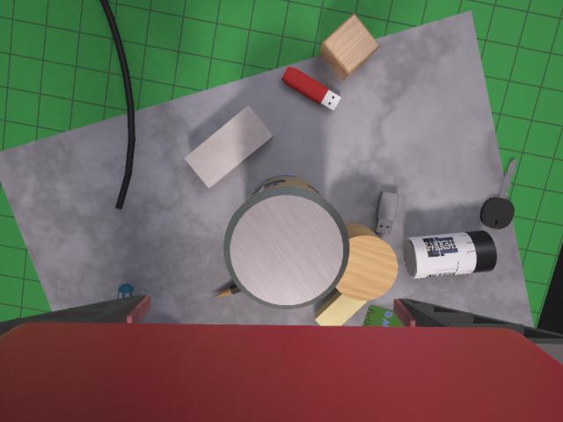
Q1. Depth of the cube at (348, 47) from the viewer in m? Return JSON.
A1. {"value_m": 0.263}

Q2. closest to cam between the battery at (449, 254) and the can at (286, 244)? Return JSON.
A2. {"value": "can"}

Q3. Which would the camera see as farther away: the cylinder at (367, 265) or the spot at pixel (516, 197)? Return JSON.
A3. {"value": "spot at pixel (516, 197)"}

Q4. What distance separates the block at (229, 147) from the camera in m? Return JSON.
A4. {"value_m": 0.282}

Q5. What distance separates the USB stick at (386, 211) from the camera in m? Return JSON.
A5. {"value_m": 0.302}

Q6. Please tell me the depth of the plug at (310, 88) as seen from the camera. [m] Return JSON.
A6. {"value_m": 0.288}

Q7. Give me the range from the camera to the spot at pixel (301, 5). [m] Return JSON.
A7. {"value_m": 0.287}

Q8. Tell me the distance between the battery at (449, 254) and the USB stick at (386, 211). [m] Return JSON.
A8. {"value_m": 0.057}

